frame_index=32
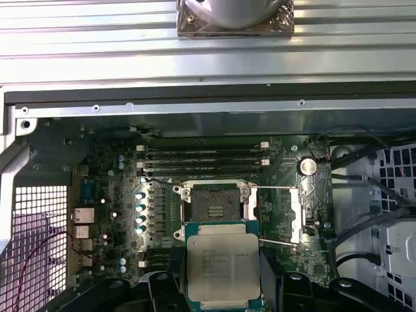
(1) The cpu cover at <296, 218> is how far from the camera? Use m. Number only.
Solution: 0.306
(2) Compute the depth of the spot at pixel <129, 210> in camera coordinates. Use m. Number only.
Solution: 0.314
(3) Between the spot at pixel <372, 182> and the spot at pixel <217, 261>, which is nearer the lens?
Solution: spot at pixel <217, 261>
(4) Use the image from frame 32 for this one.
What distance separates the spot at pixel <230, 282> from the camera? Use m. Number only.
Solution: 0.150
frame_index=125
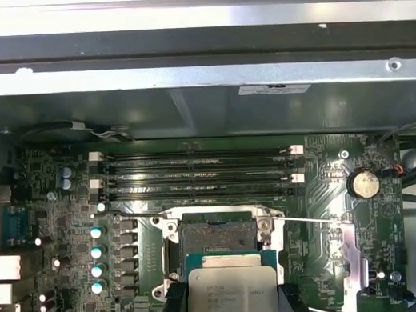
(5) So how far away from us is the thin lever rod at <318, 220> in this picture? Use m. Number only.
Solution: 0.237
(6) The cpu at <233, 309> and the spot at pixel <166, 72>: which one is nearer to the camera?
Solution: spot at pixel <166, 72>
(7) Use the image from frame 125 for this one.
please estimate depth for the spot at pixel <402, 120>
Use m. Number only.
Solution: 0.209
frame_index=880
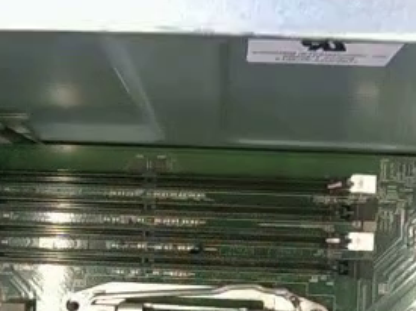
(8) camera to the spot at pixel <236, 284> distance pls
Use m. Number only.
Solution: 0.222
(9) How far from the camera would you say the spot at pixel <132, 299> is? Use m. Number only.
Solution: 0.224
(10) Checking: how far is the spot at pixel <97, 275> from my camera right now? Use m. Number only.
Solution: 0.227
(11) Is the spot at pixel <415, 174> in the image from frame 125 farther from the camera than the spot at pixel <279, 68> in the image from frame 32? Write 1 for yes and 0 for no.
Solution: 0
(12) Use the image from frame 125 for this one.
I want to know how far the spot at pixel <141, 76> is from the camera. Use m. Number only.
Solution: 0.100
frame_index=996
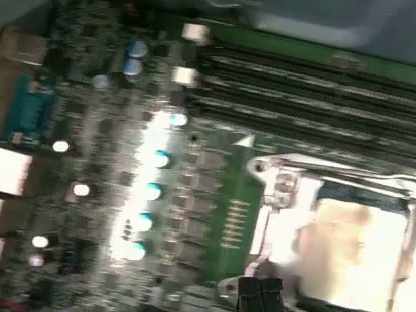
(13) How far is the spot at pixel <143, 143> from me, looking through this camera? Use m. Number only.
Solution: 0.187
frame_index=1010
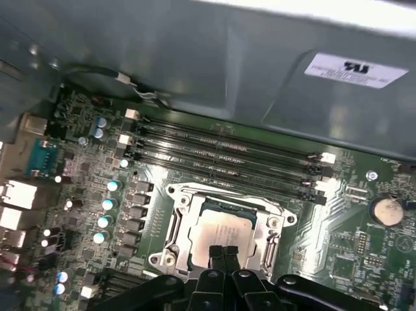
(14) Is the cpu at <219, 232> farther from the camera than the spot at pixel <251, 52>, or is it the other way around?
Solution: cpu at <219, 232>
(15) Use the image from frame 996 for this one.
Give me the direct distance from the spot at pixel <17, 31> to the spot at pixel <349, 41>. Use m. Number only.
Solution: 0.145
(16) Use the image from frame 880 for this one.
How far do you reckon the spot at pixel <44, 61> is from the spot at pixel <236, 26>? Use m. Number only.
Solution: 0.071
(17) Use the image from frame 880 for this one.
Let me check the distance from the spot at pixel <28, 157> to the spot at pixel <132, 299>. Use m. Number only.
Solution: 0.068
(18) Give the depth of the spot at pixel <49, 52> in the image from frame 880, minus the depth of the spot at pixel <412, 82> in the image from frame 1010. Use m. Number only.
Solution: 0.048
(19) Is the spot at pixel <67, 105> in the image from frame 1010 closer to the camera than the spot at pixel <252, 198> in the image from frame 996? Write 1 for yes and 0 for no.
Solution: 0
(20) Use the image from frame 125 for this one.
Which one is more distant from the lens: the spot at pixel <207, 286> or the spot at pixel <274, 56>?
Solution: spot at pixel <207, 286>
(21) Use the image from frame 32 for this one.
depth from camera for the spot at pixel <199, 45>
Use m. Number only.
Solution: 0.349
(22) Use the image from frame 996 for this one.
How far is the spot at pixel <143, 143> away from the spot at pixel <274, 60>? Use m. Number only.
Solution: 0.072
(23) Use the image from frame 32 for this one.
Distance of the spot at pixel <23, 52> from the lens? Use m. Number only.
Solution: 0.350
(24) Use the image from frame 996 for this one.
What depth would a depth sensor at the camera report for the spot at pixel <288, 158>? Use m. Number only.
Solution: 0.179
